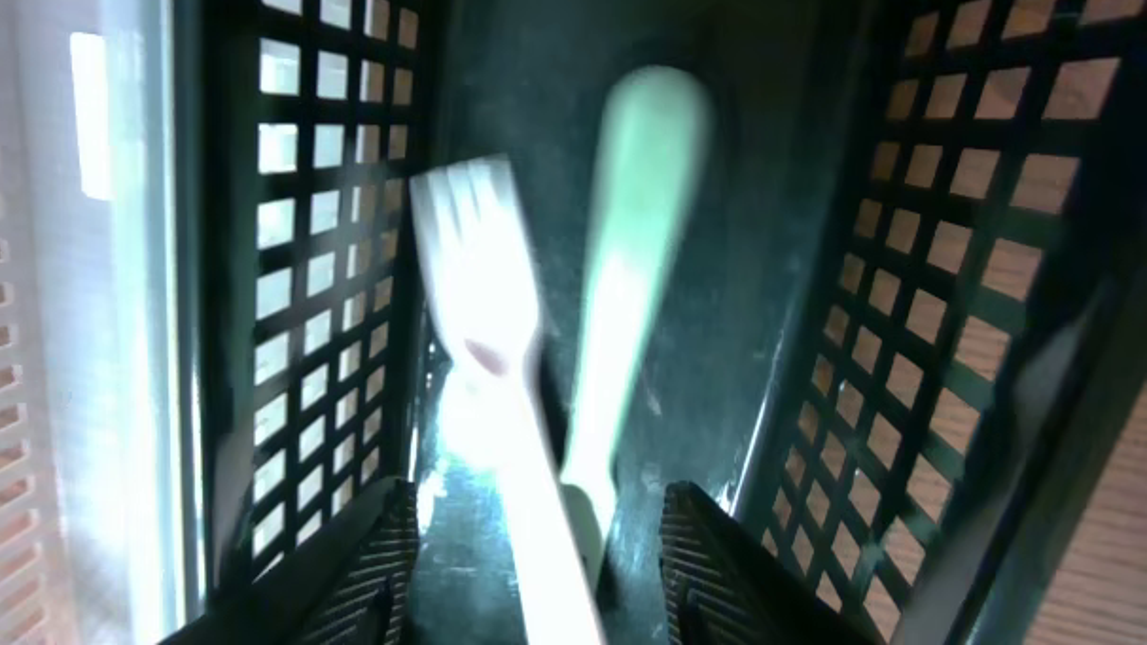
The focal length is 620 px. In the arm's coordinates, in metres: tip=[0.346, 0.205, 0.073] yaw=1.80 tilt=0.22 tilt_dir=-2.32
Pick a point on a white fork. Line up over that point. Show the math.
White fork: at (476, 265)
Spot straight below the gripper: (572, 360)
Offset right in the image: about -0.024 m
Offset up in the image: about 0.028 m
Image right, in the arm's axes = (cos(yaw), sin(yaw)) = (cos(1.80), sin(1.80)) = (-0.227, 0.974)
Image up, in the arm's axes = (-sin(yaw), cos(yaw)) = (-0.974, -0.227)
Move = offset right * image right + offset up * image up = -0.024 * (-0.227, 0.974) + 0.028 * (-0.974, -0.227) = (-0.022, -0.030) m
New position = tip + move = (0.346, 0.205) + (-0.022, -0.030) = (0.324, 0.175) m
Distance to move = sqrt((-0.022)^2 + (-0.030)^2) = 0.037 m
Already lined up (within 0.02 m)? 0.037 >= 0.02, so no
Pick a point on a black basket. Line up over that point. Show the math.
Black basket: at (892, 377)
Spot straight below the gripper: (572, 360)
Offset right in the image: about 0.064 m
Offset up in the image: about 0.015 m (measured in the arm's xy plane; from this camera angle, the point appears below the landing spot)
Image right, in the arm's axes = (cos(yaw), sin(yaw)) = (cos(1.80), sin(1.80)) = (-0.227, 0.974)
Image up, in the arm's axes = (-sin(yaw), cos(yaw)) = (-0.974, -0.227)
Move = offset right * image right + offset up * image up = 0.064 * (-0.227, 0.974) + 0.015 * (-0.974, -0.227) = (-0.029, 0.059) m
New position = tip + move = (0.346, 0.205) + (-0.029, 0.059) = (0.317, 0.264) m
Distance to move = sqrt((-0.029)^2 + 0.059^2) = 0.066 m
Already lined up (within 0.02 m)? 0.066 >= 0.02, so no
